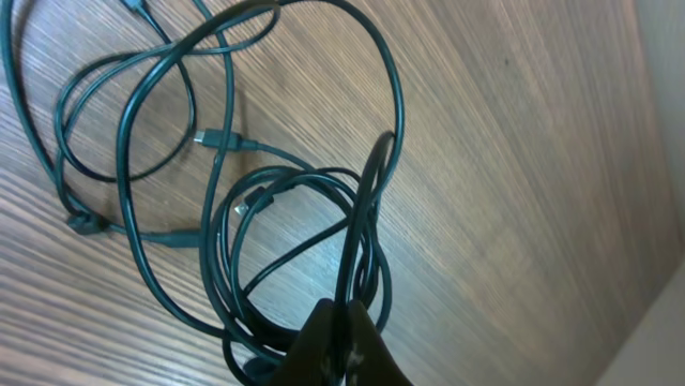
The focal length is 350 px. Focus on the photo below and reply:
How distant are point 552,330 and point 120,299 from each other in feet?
1.923

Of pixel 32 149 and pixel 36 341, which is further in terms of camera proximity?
pixel 36 341

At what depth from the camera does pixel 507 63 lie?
333mm

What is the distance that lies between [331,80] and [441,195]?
0.161 metres

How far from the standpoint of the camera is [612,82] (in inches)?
16.48

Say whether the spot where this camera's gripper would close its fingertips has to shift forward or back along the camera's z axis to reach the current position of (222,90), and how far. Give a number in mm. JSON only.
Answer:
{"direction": "forward", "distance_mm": 131}

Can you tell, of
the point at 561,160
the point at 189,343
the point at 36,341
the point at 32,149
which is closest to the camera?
the point at 32,149

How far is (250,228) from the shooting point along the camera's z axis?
26.3cm

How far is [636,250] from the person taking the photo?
0.593 m

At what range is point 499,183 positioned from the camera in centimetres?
37.9

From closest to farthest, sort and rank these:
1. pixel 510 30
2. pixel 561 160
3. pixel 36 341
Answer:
1. pixel 36 341
2. pixel 510 30
3. pixel 561 160

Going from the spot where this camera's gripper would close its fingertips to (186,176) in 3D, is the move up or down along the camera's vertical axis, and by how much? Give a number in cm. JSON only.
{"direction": "up", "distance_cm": 4.6}

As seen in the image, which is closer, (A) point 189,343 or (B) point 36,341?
(B) point 36,341

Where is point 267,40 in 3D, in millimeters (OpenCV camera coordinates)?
(-51, -102, 230)

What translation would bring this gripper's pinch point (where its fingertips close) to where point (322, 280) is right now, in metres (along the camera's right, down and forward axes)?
(-0.017, 0.043, 0.213)

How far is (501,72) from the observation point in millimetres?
333

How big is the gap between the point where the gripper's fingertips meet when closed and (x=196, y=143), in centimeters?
17.8

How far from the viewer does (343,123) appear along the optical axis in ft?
0.895

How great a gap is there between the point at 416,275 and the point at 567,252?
274mm

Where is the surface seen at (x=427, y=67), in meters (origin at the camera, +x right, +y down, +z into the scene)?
(0.071, -0.107, 0.293)

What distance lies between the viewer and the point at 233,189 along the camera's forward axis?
0.778 feet

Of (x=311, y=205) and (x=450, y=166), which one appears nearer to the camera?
(x=311, y=205)

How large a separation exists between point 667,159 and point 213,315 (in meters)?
0.688

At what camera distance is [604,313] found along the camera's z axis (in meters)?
0.608

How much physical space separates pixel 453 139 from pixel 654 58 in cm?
32.9

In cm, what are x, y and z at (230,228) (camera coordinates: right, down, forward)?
(-8.4, 2.6, 25.8)

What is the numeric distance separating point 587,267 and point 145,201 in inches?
23.54
